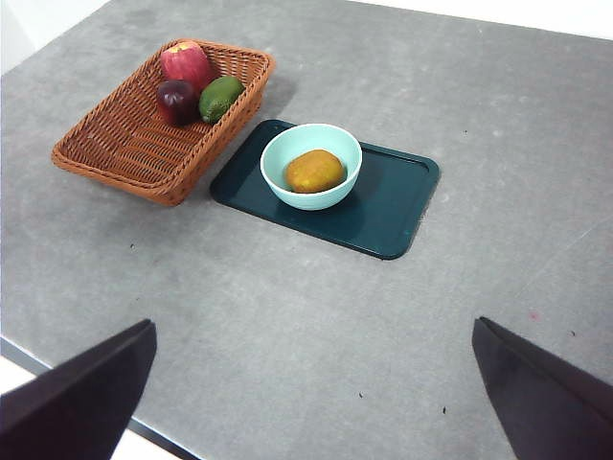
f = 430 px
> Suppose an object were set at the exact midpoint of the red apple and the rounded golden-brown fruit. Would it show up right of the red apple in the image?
yes
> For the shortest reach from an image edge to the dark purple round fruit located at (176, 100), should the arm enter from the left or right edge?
left
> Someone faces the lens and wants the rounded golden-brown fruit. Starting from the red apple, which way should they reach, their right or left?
left
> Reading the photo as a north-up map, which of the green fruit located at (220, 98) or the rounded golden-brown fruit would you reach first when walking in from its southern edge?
the rounded golden-brown fruit
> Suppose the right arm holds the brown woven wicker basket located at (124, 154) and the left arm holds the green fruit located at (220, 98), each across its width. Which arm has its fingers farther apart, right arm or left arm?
right arm
